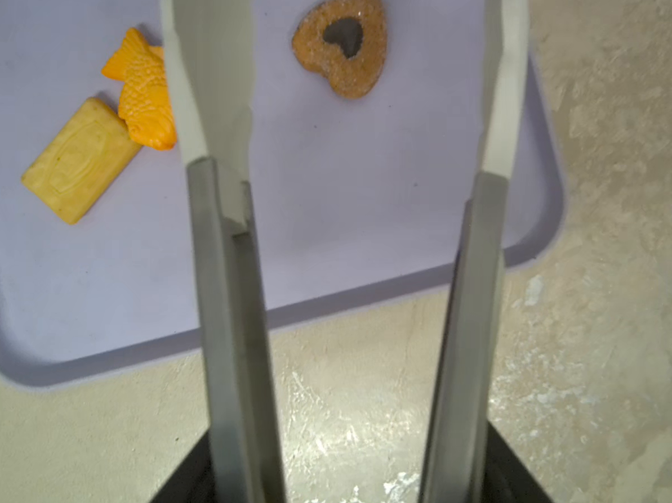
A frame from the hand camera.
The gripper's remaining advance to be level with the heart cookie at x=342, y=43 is 15.7 centimeters.
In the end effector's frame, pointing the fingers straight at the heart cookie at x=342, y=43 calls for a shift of 0.7 centimeters left and 7.4 centimeters up.
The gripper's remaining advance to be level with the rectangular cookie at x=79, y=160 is 13.1 centimeters.
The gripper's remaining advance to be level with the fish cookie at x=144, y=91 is 14.1 centimeters.
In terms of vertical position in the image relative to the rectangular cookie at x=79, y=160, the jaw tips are further down.
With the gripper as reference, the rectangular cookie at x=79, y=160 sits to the left.
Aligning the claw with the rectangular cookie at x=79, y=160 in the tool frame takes 14.8 centimeters left and 2.1 centimeters up.
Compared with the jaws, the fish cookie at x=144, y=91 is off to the left.
